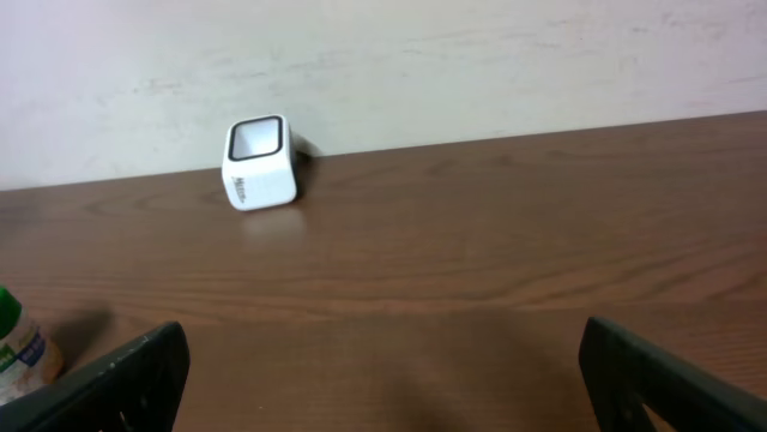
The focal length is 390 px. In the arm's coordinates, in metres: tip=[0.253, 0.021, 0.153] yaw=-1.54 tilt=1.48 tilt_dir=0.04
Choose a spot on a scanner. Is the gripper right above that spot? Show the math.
Scanner: at (260, 162)
Spot straight below the gripper: below the image
Error right in the image ≈ -0.163 m
Error up in the image ≈ 0.378 m
Image right, in the arm's axes = (cos(yaw), sin(yaw)) = (cos(-1.54), sin(-1.54)) = (0.031, -1.000)
Image up, in the arm's axes = (-sin(yaw), cos(yaw)) = (1.000, 0.031)
Move = error right × image right + error up × image up = -0.163 × (0.031, -1.000) + 0.378 × (1.000, 0.031) = (0.373, 0.175) m
Goal = tip + move = (0.253, 0.021) + (0.373, 0.175) = (0.626, 0.196) m
Distance to move = √(0.373² + 0.175²) = 0.412 m
Lined up (within 0.02 m)? 0.412 ≥ 0.02, so no
